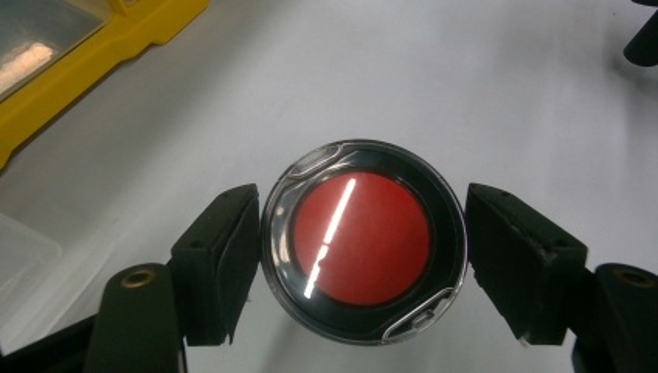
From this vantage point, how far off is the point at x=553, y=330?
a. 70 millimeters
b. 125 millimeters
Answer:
a
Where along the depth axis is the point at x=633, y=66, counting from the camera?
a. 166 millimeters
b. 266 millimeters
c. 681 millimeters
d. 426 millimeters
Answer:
b
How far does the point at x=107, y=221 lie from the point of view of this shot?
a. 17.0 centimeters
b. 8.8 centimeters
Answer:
a
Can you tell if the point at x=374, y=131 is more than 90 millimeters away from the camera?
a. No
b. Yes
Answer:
b
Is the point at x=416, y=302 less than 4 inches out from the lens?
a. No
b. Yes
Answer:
b
